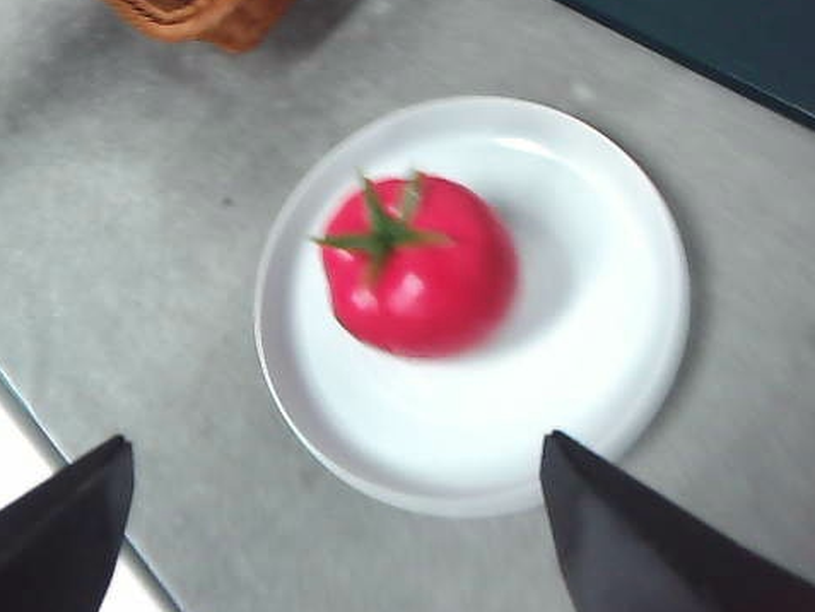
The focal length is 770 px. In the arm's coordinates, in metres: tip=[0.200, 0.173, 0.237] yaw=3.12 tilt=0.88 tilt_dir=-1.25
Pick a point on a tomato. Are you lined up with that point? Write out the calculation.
Tomato: pixel (421, 267)
Going straight down, the gripper lands at: (539, 569)
Offset right in the picture ~ -0.022 m
Offset up in the picture ~ 0.102 m
Picture right, in the arm's axes = (cos(yaw), sin(yaw)) = (cos(3.12), sin(3.12)) = (-1.000, 0.022)
Picture up, in the arm's axes = (-sin(yaw), cos(yaw)) = (-0.022, -1.000)
Move = offset right * picture right + offset up * picture up = -0.022 * (-1.000, 0.022) + 0.102 * (-0.022, -1.000) = (0.020, -0.102) m
Target = tip + move = (0.200, 0.173) + (0.020, -0.102) = (0.220, 0.071) m
Length of the move = sqrt(0.020**2 + (-0.102)**2) = 0.104 m
Lined up (within 0.02 m)? 0.104 >= 0.02, so no
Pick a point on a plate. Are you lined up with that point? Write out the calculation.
Plate: pixel (597, 361)
Going straight down, the gripper lands at: (539, 569)
Offset right in the picture ~ 0.033 m
Offset up in the picture ~ 0.078 m
Picture right, in the arm's axes = (cos(yaw), sin(yaw)) = (cos(3.12), sin(3.12)) = (-1.000, 0.022)
Picture up, in the arm's axes = (-sin(yaw), cos(yaw)) = (-0.022, -1.000)
Move = offset right * picture right + offset up * picture up = 0.033 * (-1.000, 0.022) + 0.078 * (-0.022, -1.000) = (-0.035, -0.077) m
Target = tip + move = (0.200, 0.173) + (-0.035, -0.077) = (0.165, 0.096) m
Length of the move = sqrt((-0.035)**2 + (-0.077)**2) = 0.085 m
Lined up (within 0.02 m)? 0.085 >= 0.02, so no
